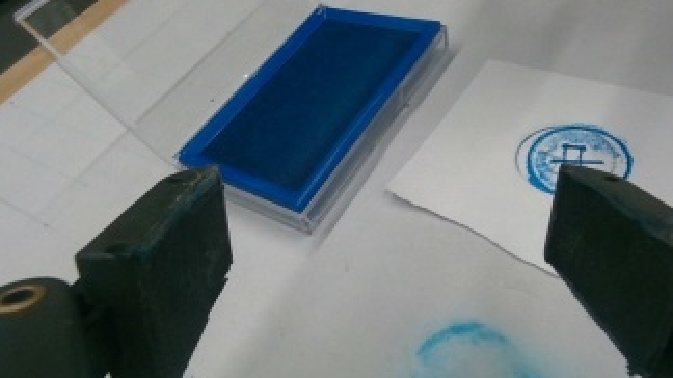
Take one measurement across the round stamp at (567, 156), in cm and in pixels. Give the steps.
Physical span ≈ 4.5 cm
Edge pixels: (517, 167), (625, 144)
Apparent span = √((625 - 517)² + (167 - 144)²) = 110 px
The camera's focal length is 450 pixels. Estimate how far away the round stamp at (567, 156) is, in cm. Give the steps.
Distance from the camera = focal length × physical span / apparent span = 450 × 4.5 / 110 = 18.4 cm
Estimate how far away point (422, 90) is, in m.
0.238
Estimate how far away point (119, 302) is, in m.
0.071
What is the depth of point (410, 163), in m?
0.209
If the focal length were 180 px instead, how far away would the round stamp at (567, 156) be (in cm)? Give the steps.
Distance from the camera = focal length × physical span / apparent span = 180 × 4.5 / 110 = 7.4 cm
